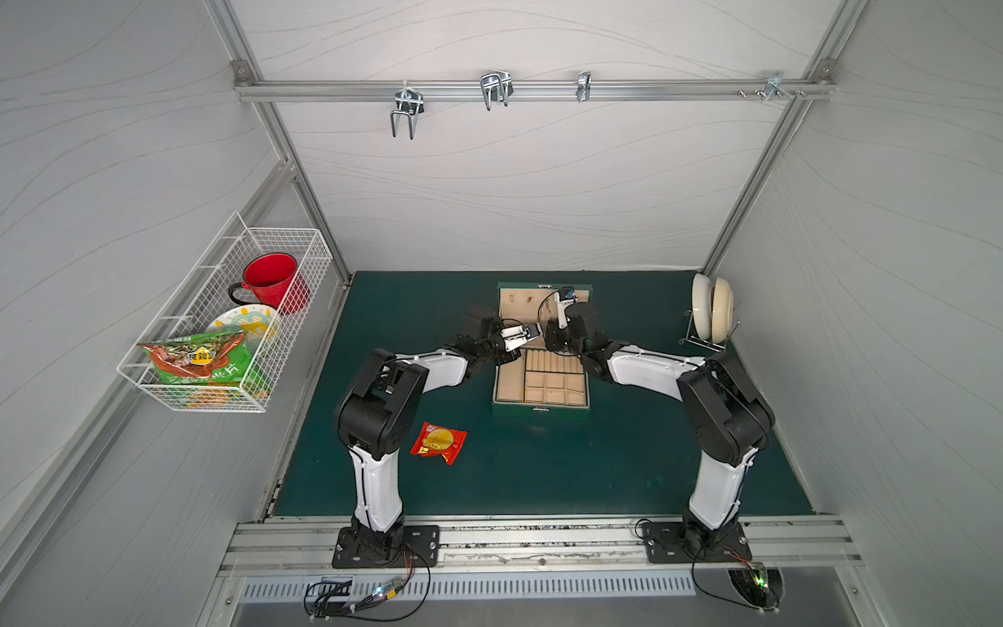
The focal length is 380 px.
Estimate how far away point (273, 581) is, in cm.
71.8
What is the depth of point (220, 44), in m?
0.743
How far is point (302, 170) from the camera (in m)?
0.976
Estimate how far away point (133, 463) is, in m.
0.566
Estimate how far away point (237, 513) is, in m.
0.783
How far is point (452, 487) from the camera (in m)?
0.833
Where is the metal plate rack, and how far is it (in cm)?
(691, 337), 104.0 cm
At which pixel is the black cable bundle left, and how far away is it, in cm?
(319, 604), 69.3 cm
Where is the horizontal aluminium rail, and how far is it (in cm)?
(244, 90), 78.1 cm
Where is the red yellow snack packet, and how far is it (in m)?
(432, 440), 0.869 m
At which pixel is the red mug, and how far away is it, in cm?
(274, 276), 68.3 cm
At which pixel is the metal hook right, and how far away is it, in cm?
(775, 83), 78.0 cm
